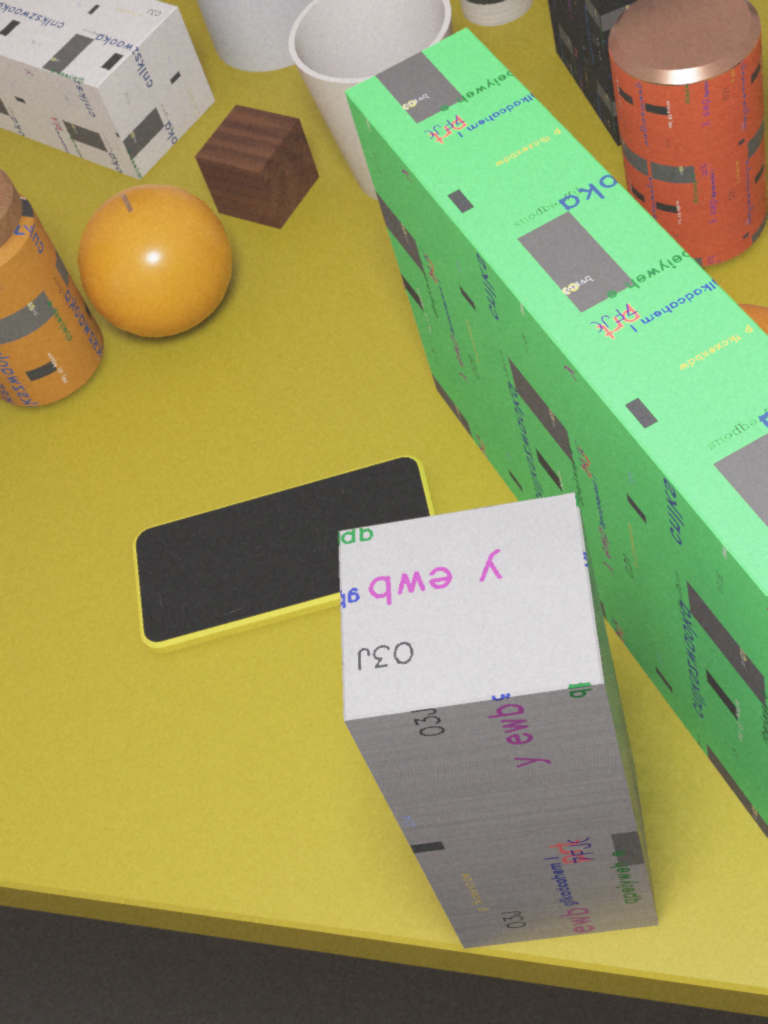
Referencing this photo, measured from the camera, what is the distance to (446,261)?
589 mm

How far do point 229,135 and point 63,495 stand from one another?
0.713ft

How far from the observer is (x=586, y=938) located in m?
0.581

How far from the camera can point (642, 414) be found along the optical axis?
0.480 meters

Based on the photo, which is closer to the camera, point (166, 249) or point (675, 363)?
point (675, 363)

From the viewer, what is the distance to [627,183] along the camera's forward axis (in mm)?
743

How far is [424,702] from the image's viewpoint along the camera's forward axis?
17.10 inches

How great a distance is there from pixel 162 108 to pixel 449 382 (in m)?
0.289

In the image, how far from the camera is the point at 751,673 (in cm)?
49.0

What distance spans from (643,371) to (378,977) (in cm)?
86.9

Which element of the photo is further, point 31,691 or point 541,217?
point 31,691

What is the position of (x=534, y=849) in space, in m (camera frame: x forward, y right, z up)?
(0.516, 0.050, -0.112)

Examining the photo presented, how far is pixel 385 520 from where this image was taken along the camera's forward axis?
70.2 centimetres

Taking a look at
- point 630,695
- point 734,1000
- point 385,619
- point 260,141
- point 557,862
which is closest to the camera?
point 385,619

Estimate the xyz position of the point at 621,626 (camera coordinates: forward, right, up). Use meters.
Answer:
(0.634, 0.097, -0.047)

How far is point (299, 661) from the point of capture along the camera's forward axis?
2.229ft

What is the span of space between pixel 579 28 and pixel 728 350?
37.1cm
